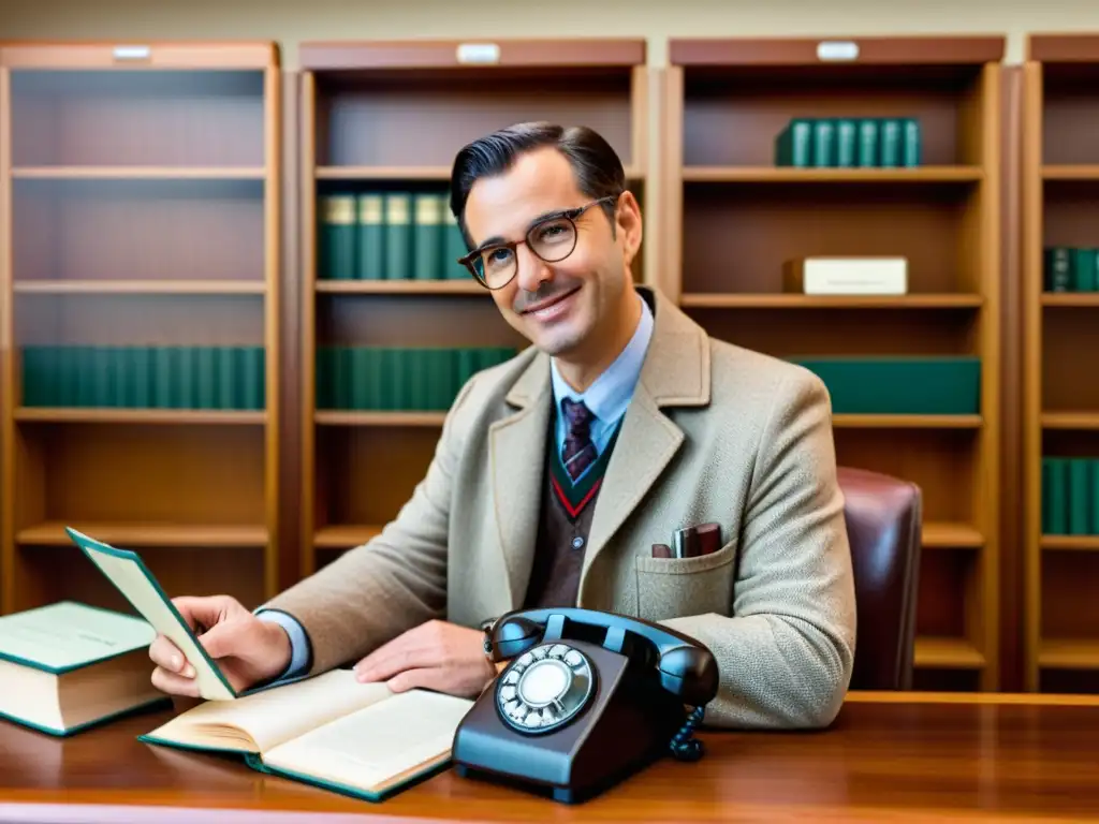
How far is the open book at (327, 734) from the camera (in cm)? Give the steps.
Edges: (140, 738), (472, 703)
Actual size ≈ 33.5 cm
Size in the image = √((472 − 140)² + (738 − 703)²) = 334 px
Focal length ≈ 1000 px
Depth = focal length × actual size ÷ size in the image = 1000 × 33.5 ÷ 334 = 100.3 cm
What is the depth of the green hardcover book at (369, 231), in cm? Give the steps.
Edges: (370, 193), (370, 279)
Actual size ≈ 27.4 cm
Size in the image = 279 − 193 = 86 px
Depth = focal length × actual size ÷ size in the image = 1000 × 27.4 ÷ 86 = 318.6 cm
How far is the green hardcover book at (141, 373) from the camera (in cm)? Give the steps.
Edges: (141, 346), (141, 407)
Actual size ≈ 20.0 cm
Size in the image = 407 − 346 = 61 px
Depth = focal length × actual size ÷ size in the image = 1000 × 20.0 ÷ 61 = 327.9 cm
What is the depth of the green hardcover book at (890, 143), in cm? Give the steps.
Edges: (890, 118), (890, 167)
Actual size ≈ 15.1 cm
Size in the image = 167 − 118 = 49 px
Depth = focal length × actual size ÷ size in the image = 1000 × 15.1 ÷ 49 = 308.2 cm
